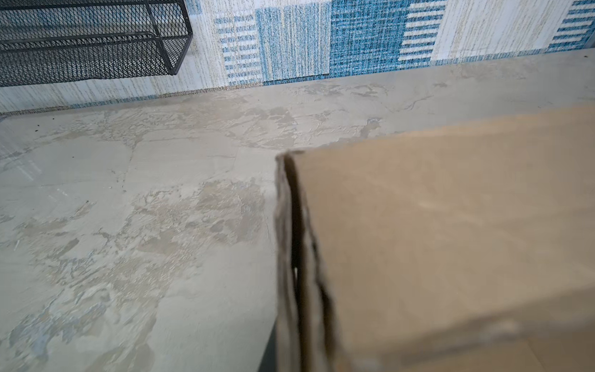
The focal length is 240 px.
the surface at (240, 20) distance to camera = 398 mm.
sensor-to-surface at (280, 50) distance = 436 mm.
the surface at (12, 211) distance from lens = 259 mm.
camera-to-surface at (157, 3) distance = 330 mm.
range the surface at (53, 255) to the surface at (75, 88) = 349 mm.
